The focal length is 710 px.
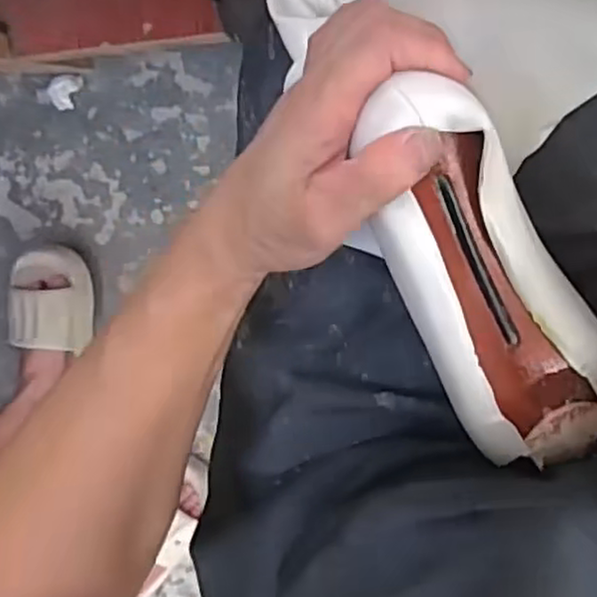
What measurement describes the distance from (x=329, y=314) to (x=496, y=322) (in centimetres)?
12.3

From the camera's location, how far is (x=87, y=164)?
1.098 m

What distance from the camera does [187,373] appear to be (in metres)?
0.330

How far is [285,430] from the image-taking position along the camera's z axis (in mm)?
428

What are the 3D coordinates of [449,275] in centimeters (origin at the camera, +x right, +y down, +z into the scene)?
(6.7, -1.1, 30.2)

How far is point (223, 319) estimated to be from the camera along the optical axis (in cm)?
33.0

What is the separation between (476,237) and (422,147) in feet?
0.178

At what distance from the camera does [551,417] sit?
1.110 ft

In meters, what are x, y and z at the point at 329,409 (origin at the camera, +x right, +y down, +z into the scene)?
(0.020, 0.059, 0.406)

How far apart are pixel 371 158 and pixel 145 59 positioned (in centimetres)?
86.3

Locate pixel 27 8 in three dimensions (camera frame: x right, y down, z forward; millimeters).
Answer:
(-311, -344, 857)

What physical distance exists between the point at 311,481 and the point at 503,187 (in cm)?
22.0

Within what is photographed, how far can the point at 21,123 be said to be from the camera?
3.626ft

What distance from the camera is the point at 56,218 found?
3.680 ft

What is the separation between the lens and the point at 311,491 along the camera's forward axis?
1.399 ft

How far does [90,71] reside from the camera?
1.050 metres

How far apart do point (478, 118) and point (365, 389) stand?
0.185 meters

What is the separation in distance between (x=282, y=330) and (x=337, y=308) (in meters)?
0.036
